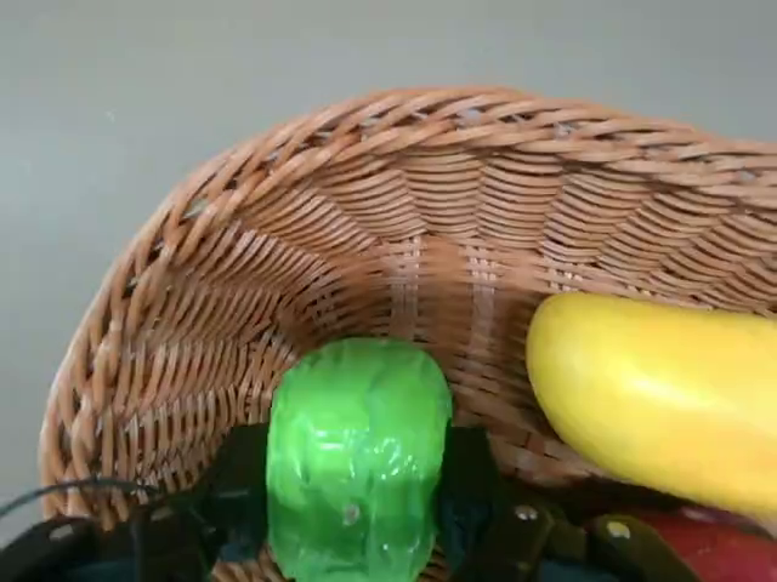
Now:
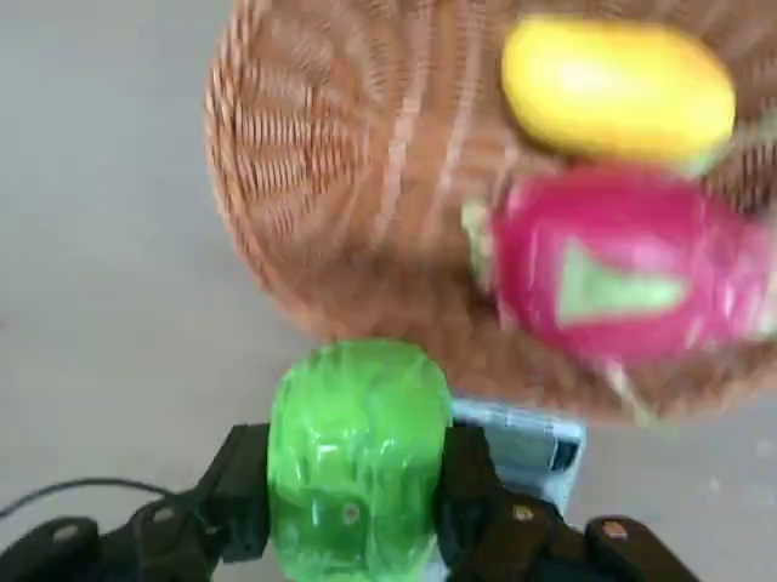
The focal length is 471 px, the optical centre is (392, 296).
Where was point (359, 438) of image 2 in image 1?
moved
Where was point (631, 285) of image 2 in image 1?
out of view
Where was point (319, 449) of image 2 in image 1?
moved
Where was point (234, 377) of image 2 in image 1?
out of view
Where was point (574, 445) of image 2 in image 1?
out of view
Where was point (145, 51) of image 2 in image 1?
[17, 276]
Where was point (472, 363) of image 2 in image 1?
out of view
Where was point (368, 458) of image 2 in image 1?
moved
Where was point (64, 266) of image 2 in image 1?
out of view
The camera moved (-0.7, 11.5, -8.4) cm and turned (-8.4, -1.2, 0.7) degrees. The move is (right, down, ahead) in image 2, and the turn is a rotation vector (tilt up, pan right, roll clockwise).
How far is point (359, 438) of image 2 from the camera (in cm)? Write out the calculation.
Same point in image 1: it moved, so can't triangulate
Depth by eye ≈ 11.2 cm
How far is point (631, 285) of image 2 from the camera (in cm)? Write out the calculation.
Same point in image 1: out of view, so can't triangulate
Depth by eye ≈ 17.7 cm
